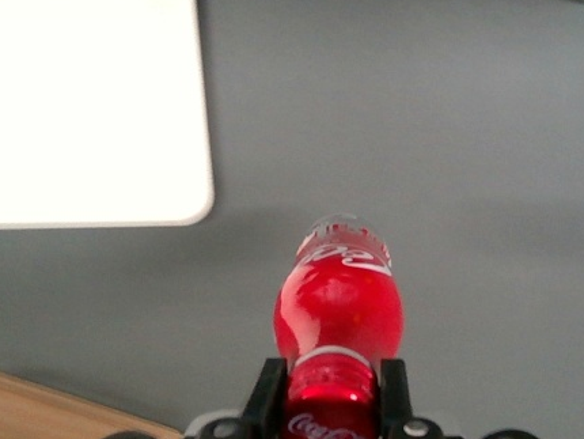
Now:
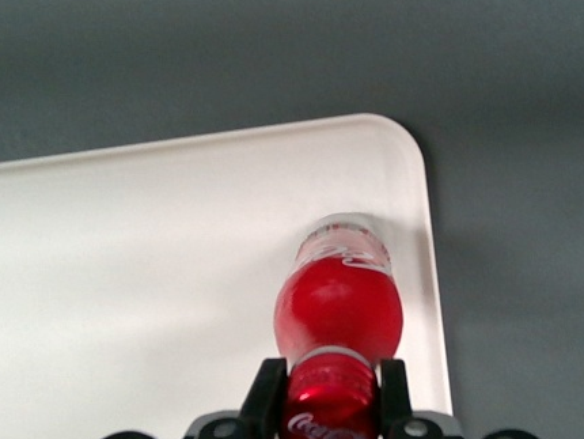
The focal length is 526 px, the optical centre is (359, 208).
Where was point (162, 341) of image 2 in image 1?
[13, 82]
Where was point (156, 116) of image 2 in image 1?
out of view
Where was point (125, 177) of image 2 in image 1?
out of view
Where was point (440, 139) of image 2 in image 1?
out of view
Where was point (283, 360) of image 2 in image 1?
on the gripper
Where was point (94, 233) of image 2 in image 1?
out of view
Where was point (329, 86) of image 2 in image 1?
out of view
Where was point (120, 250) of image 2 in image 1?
out of view
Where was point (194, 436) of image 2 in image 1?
on the gripper
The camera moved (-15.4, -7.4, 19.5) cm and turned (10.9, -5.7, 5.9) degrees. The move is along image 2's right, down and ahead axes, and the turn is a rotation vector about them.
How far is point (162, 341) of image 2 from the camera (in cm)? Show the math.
Same point in image 1: (13, 82)
Lens distortion: small
With the camera's turn undone = (13, 82) rotated by (-10.9, 5.7, -5.9) degrees = (84, 219)
Disparity in y = 219 − 341 = -122 px
Pixels from centre = 219 − 208 = 11 px
Depth = (focal length × move down − pixels from centre × move ahead) / disparity = (526 × (-7.4) − 11 × 19.5) / (-122) = (-3892.4 − 214.5) / (-122) = -4106.9 / (-122) = 33.7 cm
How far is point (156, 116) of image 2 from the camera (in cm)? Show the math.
Same point in image 1: out of view, so can't triangulate
Depth ≈ 31.8 cm
